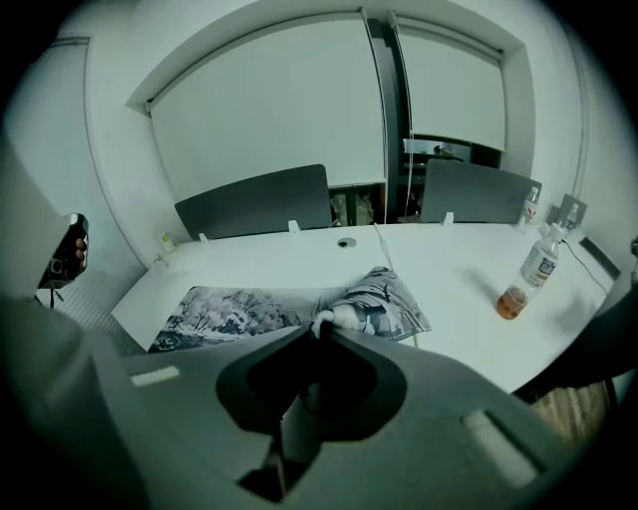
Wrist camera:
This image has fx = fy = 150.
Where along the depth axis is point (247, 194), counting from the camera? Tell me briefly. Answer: 0.537 m or so.
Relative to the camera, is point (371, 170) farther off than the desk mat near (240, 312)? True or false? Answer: True.
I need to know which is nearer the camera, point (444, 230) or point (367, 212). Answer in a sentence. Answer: Point (444, 230) is nearer the lens.
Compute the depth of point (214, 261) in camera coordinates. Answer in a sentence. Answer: Point (214, 261) sits about 0.544 m away.
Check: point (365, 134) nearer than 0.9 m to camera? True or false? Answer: True.
